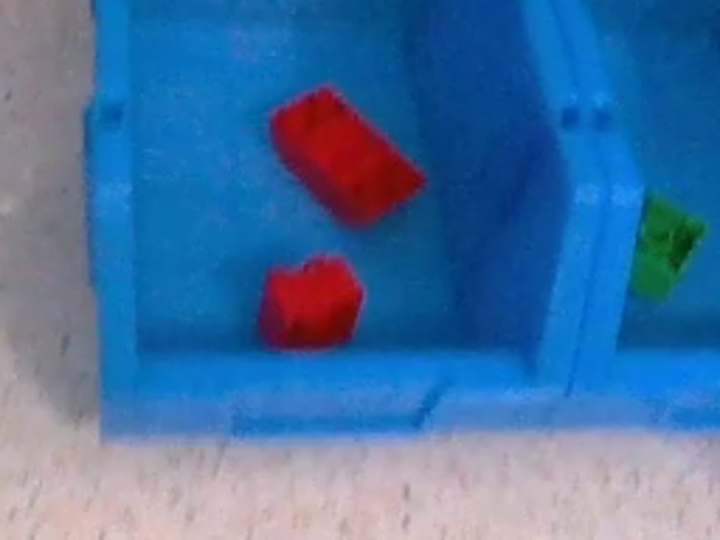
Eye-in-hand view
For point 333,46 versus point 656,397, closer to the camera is point 656,397.
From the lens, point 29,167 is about 448 millimetres away.
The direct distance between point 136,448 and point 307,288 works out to 84 millimetres.
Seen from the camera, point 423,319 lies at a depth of 433 millimetres.
